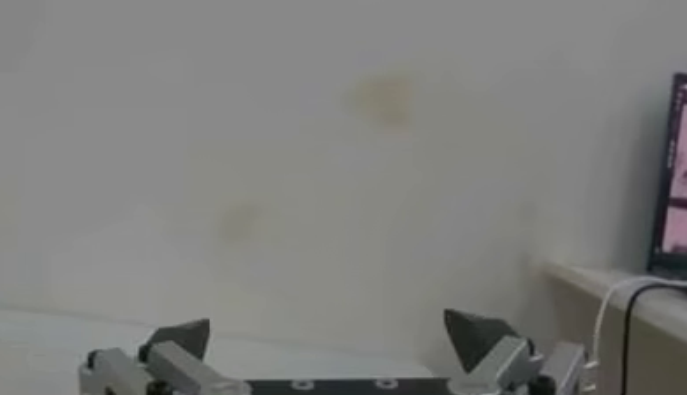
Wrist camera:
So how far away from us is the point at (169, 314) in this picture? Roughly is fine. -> 69 centimetres
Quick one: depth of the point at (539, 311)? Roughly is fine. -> 78 centimetres
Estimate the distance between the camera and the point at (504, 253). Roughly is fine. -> 76 centimetres
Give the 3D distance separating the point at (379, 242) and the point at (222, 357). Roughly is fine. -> 24 centimetres
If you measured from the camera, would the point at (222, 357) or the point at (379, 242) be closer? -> the point at (222, 357)
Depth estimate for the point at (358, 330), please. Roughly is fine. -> 74 centimetres
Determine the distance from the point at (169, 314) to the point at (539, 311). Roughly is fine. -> 48 centimetres
